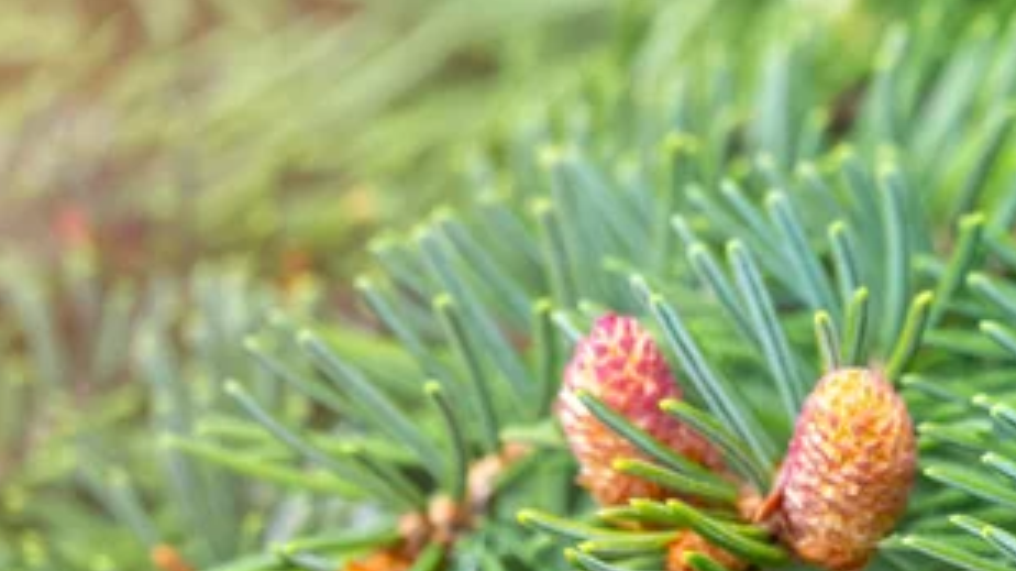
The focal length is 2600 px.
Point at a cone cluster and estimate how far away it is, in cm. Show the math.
Position in the image: (813, 473)
Edges: (559, 401), (908, 500)
Span in pixels = √((908 − 559)² + (500 − 401)²) = 363 px
Real span ≈ 3.3 cm
Depth = focal length × real span ÷ span in pixels = 2600 × 3.3 ÷ 363 = 23.6 cm
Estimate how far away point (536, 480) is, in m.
0.269
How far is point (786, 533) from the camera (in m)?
0.244
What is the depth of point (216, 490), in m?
0.296
